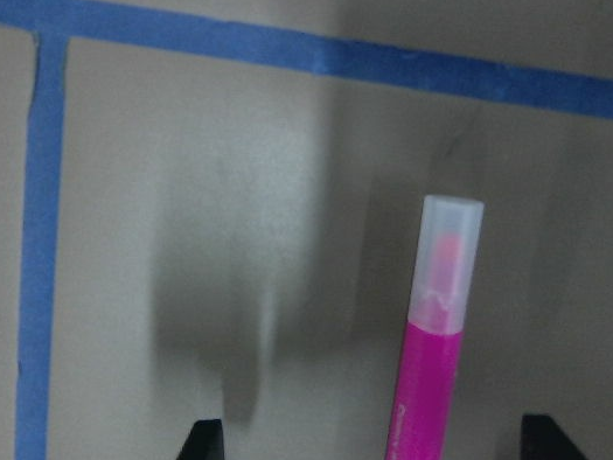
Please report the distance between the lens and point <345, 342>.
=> 16.0 cm
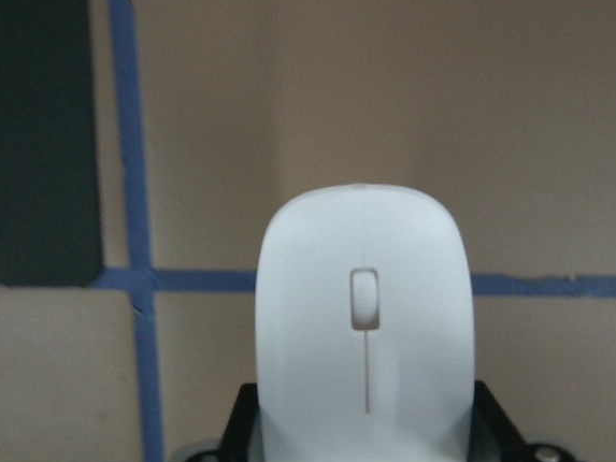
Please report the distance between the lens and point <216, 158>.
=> 20.3 cm
